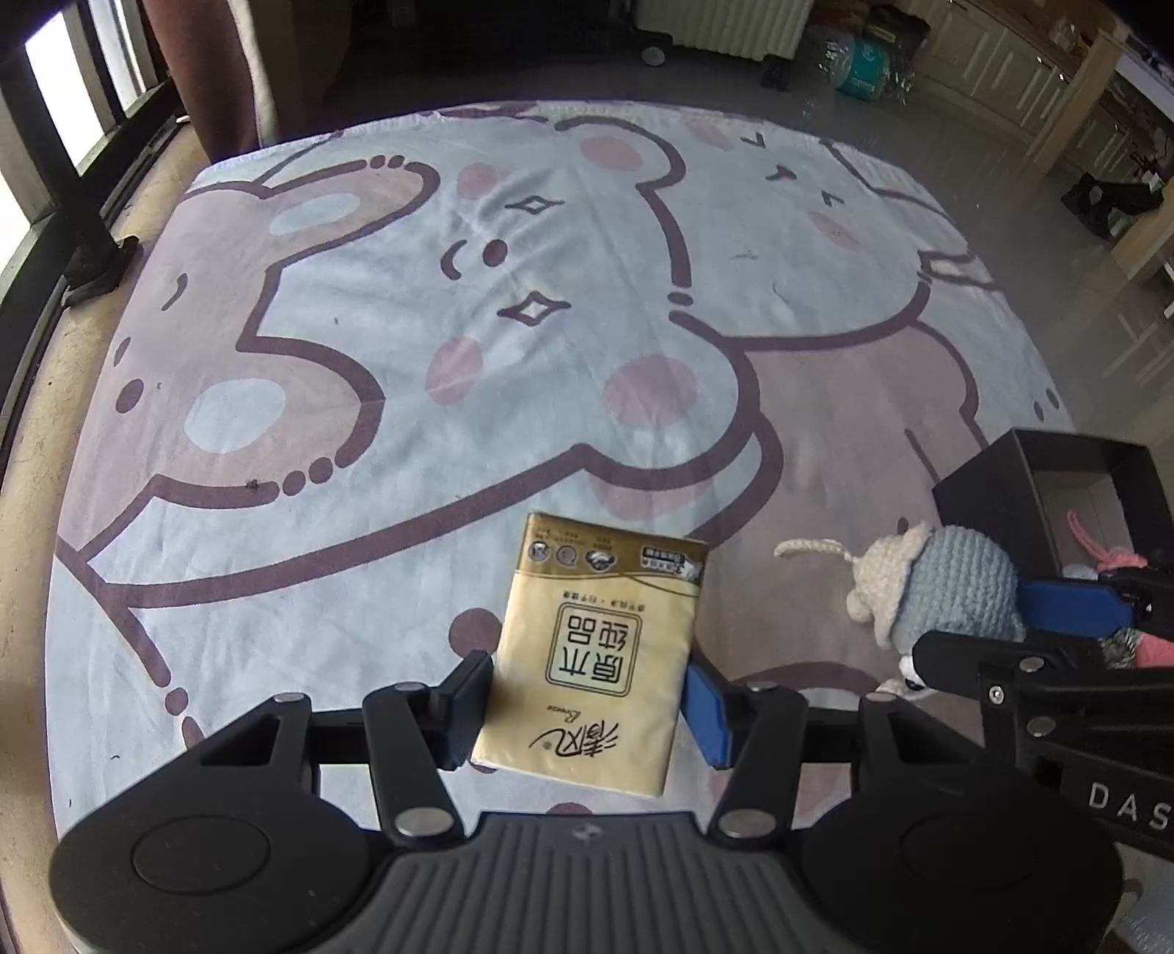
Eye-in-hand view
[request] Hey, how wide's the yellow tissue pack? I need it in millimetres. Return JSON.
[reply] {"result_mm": 44}
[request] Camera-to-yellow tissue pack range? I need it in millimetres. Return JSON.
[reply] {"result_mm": 127}
